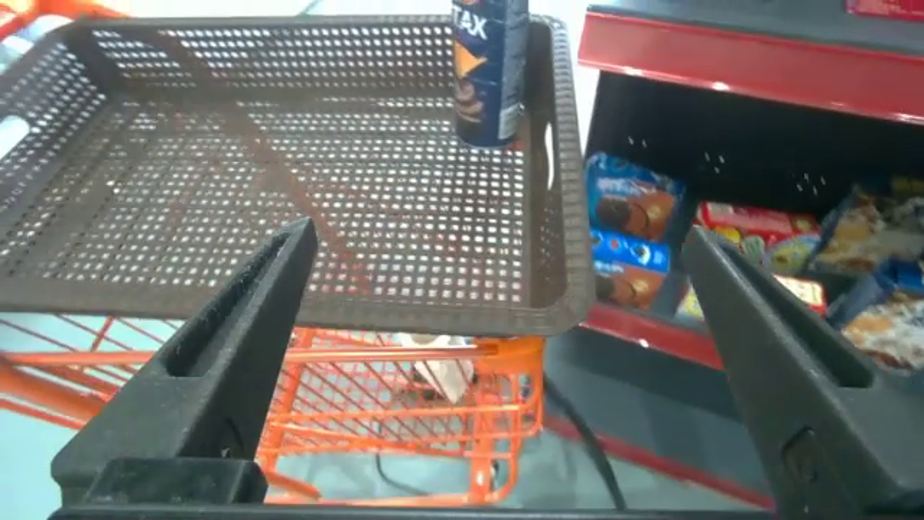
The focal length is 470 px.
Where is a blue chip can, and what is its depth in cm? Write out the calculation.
Location: (488, 72)
Edge pixels: (455, 73), (523, 73)
Size in the image = 523 - 455 = 68 px
True size ≈ 5.6 cm
Depth = focal length * true size / size in the image = 470 * 5.6 / 68 = 38.7 cm
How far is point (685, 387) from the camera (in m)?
0.974
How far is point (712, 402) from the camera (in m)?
0.952
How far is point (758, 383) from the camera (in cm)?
9.5
